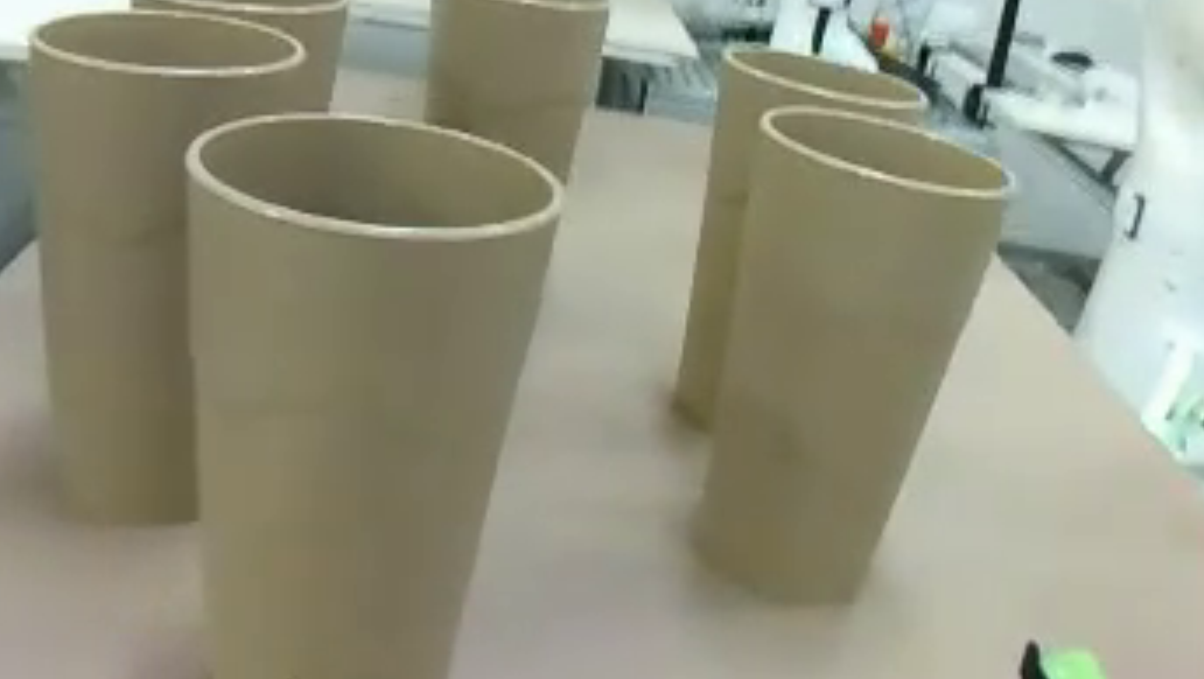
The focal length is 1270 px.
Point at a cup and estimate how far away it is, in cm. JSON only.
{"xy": [369, 246], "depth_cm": 25.2}
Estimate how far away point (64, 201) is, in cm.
36.7
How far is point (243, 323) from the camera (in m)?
0.266
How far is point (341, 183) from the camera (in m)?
0.331
